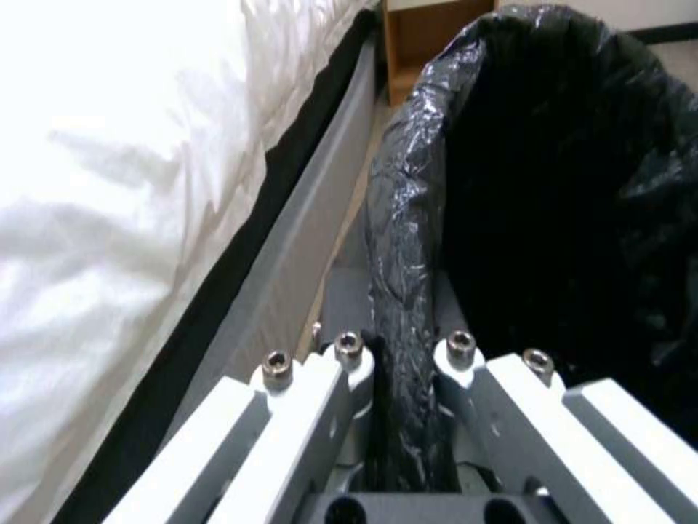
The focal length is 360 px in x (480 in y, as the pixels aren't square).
Q1. Depth of the bed at pixel <146, 182> from the viewer? Use a full sentence.
A1. Seen from the camera, the bed at pixel <146, 182> lies at a depth of 359 mm.

Q2. how far behind pixel <342, 392>, depth-wise, is the trash bin at pixel <567, 182>? Use a full sentence.
A2. Relative to the camera, the trash bin at pixel <567, 182> is deeper than pixel <342, 392> by 103 mm.

Q3. Need depth of pixel <222, 303> from the camera. Use a full sentence.
A3. Pixel <222, 303> has a depth from the camera of 557 mm.

Q4. Tell me the distance from the viewpoint to pixel <65, 413>. Use a full sentence.
A4. The range from the camera to pixel <65, 413> is 283 mm.

